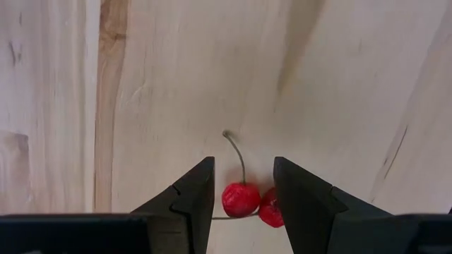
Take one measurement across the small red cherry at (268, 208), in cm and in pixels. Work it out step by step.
True size ≈ 1.9 cm
Edge pixels: (265, 194), (273, 226)
Apparent size = √((273 - 265)² + (226 - 194)²) = 33 px
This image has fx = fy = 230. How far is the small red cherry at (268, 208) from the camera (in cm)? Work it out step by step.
Distance from the camera = focal length · true size / apparent size = 230 · 1.9 / 33 = 13.2 cm
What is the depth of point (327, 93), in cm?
12.9
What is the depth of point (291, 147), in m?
0.139
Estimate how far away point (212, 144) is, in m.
0.142
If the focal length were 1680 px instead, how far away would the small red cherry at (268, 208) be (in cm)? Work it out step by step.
Distance from the camera = focal length · true size / apparent size = 1680 · 1.9 / 33 = 96.7 cm
